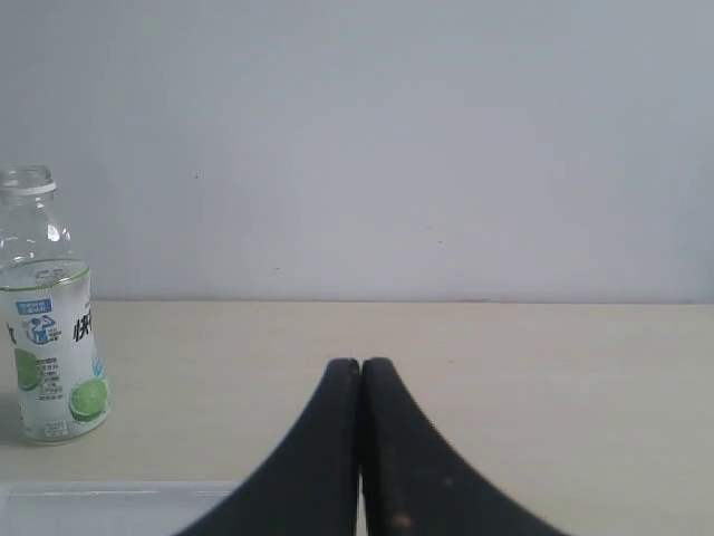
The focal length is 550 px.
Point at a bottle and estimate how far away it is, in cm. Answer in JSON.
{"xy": [50, 335], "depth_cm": 40.9}
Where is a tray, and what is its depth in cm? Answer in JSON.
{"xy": [112, 508], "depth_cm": 37.5}
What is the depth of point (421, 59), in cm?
57.0
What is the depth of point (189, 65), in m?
0.579
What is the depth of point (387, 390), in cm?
10.0
